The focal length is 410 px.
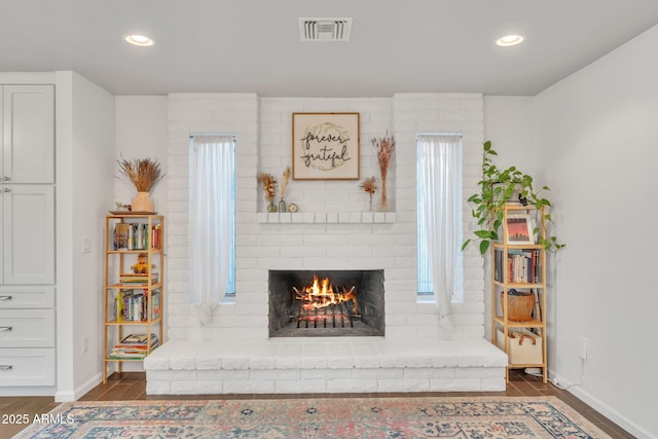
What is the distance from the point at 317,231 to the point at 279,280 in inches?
23.1

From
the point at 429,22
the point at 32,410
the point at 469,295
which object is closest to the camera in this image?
the point at 429,22

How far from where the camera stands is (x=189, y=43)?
2551mm

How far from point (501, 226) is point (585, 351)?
1153 mm

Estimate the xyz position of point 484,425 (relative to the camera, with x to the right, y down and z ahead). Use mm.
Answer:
(1001, 1321, 2623)

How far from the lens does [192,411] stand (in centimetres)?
283

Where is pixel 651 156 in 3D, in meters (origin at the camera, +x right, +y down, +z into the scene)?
(1.90, -0.37, 2.41)

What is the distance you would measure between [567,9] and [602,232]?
1.49 meters

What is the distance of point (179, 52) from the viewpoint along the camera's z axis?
2691mm

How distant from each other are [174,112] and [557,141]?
126 inches

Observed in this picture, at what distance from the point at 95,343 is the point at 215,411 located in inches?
49.4

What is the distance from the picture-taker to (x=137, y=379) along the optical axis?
11.2ft

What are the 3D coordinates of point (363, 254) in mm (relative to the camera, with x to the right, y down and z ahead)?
(299, 303, 3543)

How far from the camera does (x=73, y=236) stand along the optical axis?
305 centimetres

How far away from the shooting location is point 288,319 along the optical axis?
3.81 metres

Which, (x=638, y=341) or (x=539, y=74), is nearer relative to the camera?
(x=638, y=341)

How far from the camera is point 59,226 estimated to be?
9.96ft

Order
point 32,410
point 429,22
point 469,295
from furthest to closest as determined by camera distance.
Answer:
point 469,295
point 32,410
point 429,22

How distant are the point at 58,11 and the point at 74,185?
4.39ft

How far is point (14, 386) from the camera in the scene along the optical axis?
3.04 meters

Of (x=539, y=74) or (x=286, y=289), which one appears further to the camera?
(x=286, y=289)

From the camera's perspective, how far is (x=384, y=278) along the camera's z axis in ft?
11.6

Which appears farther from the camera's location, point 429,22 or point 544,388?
point 544,388
